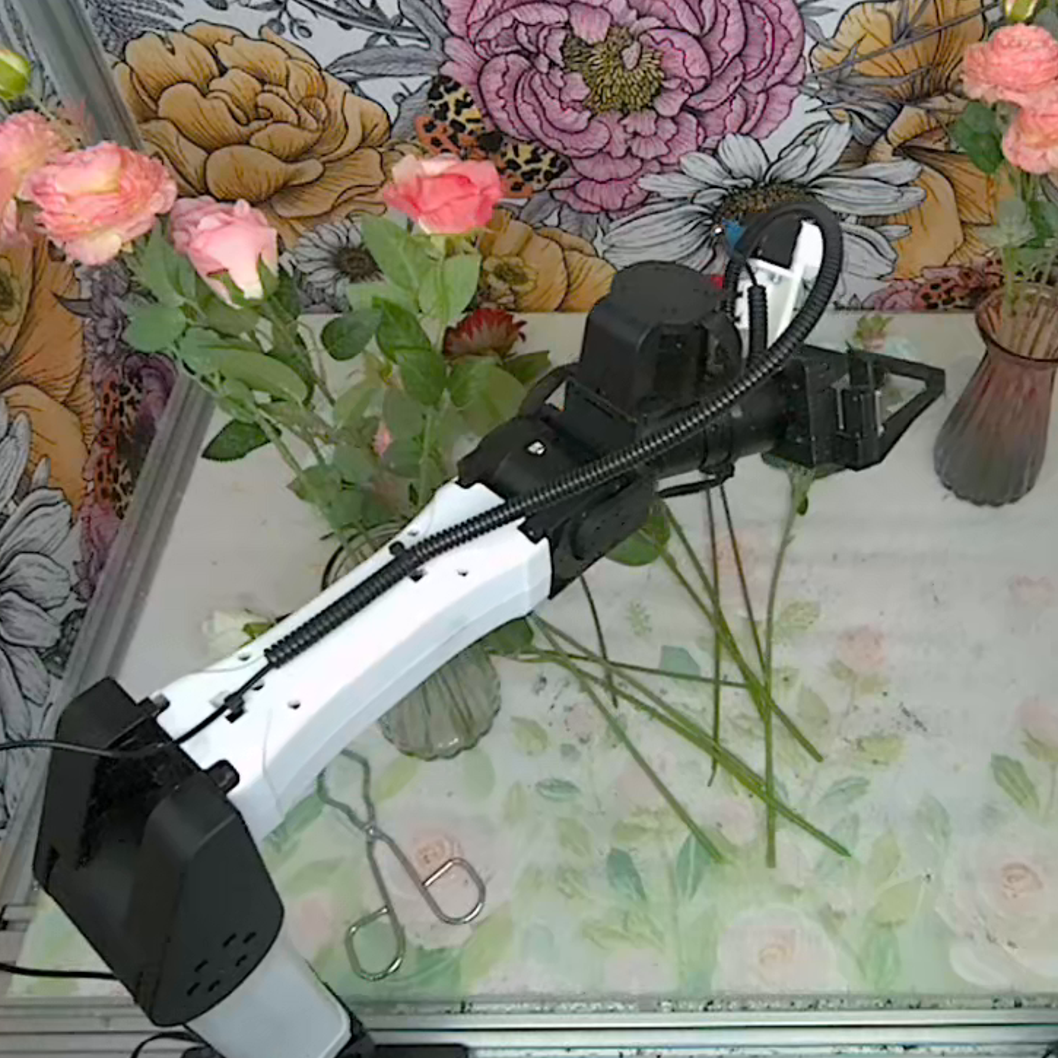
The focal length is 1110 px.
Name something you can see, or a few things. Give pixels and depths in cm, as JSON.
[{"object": "pink rose stem bunch", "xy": [197, 272], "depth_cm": 66.5}, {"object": "metal scissors", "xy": [374, 949], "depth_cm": 82.5}, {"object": "dark pink glass vase", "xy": [984, 445], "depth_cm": 102.6}]
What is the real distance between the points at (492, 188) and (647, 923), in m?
0.550
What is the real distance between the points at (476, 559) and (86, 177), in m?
0.331
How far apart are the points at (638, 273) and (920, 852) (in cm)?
54.6
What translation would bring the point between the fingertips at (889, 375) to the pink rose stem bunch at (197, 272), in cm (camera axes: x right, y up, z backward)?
-42.4, 6.0, 4.9
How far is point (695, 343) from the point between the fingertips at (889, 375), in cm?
19.3
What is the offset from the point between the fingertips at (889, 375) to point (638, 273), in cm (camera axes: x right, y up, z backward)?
-15.6, 4.8, 13.5
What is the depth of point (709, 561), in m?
1.034
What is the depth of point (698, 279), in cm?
58.2
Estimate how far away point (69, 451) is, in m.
1.024
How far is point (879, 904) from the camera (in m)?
0.843
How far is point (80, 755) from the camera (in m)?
0.441
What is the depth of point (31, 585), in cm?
95.7
